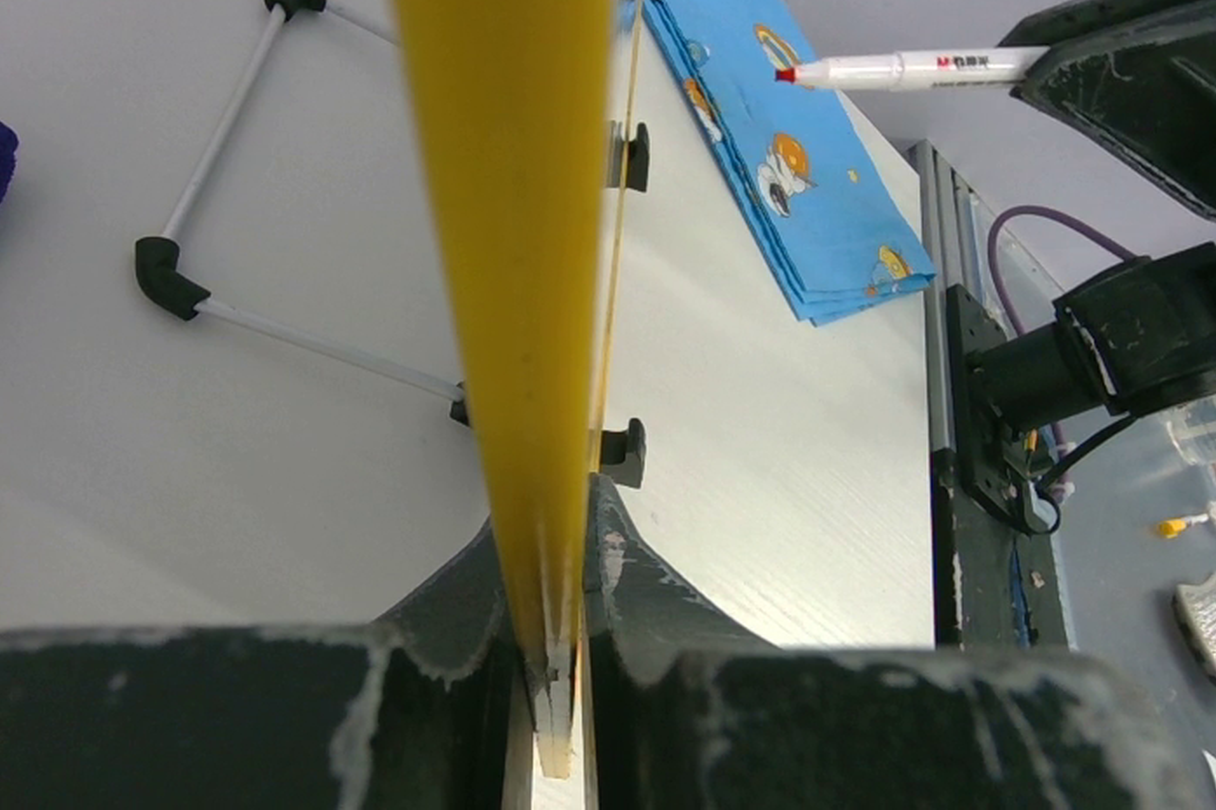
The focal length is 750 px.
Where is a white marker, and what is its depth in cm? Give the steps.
Pixel: (967, 68)
Edges: (776, 77), (1030, 65)
Apparent span = √((1030 − 776)² + (77 − 65)²) = 254 px
Physical span ≈ 7.0 cm
Depth = focal length × physical span / apparent span = 750 × 7.0 / 254 = 20.7 cm
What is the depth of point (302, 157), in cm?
26.1
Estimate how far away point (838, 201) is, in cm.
49.9
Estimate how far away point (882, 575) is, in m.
0.374
